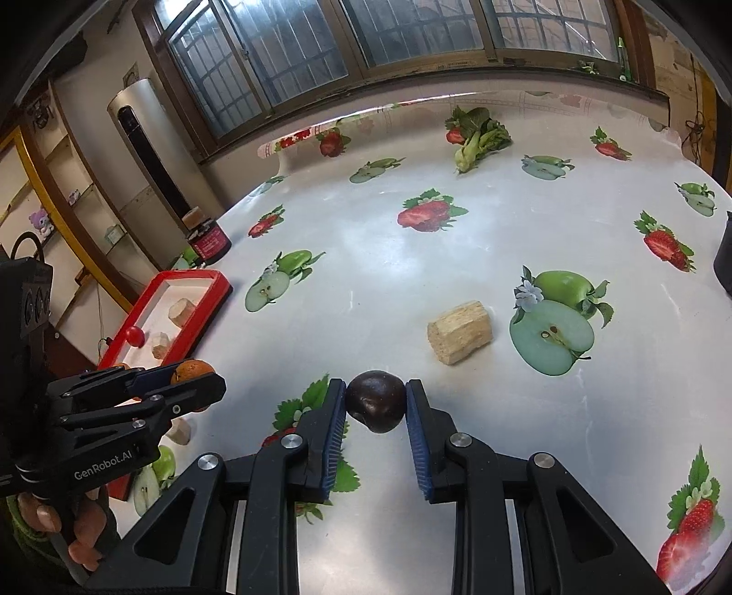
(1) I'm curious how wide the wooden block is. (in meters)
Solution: 0.029 metres
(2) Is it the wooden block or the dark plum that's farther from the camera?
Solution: The wooden block
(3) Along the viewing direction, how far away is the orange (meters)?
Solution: 0.156 metres
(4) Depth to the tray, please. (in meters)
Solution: 0.275 metres
